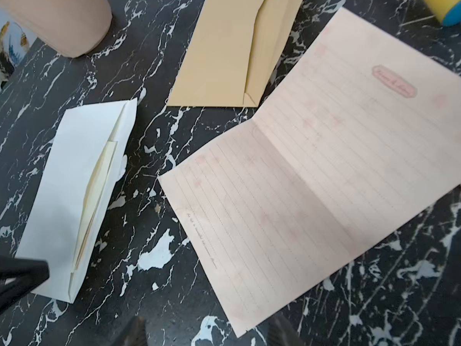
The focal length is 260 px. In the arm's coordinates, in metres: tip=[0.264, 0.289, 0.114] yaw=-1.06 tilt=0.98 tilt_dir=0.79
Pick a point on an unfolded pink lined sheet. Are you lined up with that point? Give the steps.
Unfolded pink lined sheet: at (348, 171)
Going straight down, the gripper lands at: (264, 323)
Gap right in the image ≈ 0.072 m
Gap up in the image ≈ 0.094 m
Image right, in the arm's axes = (cos(yaw), sin(yaw)) = (cos(-1.06), sin(-1.06)) = (0.489, -0.872)
Image up, in the arm's axes = (-sin(yaw), cos(yaw)) = (0.872, 0.489)
Move = gap right × image right + gap up × image up = 0.072 × (0.489, -0.872) + 0.094 × (0.872, 0.489) = (0.117, -0.017) m
Goal = tip + move = (0.264, 0.289) + (0.117, -0.017) = (0.381, 0.272) m
Length of the move = √(0.117² + (-0.017)²) = 0.118 m
Lined up (within 0.02 m)? 0.118 ≥ 0.02, so no
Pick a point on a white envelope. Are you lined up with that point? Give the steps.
White envelope: at (73, 179)
Going straight down, the gripper lands at: (264, 323)
Gap right in the image ≈ -0.210 m
Gap up in the image ≈ 0.137 m
Image right, in the arm's axes = (cos(yaw), sin(yaw)) = (cos(-1.06), sin(-1.06)) = (0.489, -0.872)
Image up, in the arm's axes = (-sin(yaw), cos(yaw)) = (0.872, 0.489)
Move = gap right × image right + gap up × image up = -0.210 × (0.489, -0.872) + 0.137 × (0.872, 0.489) = (0.017, 0.250) m
Goal = tip + move = (0.264, 0.289) + (0.017, 0.250) = (0.281, 0.539) m
Length of the move = √(0.017² + 0.250²) = 0.251 m
Lined up (within 0.02 m)? 0.251 ≥ 0.02, so no
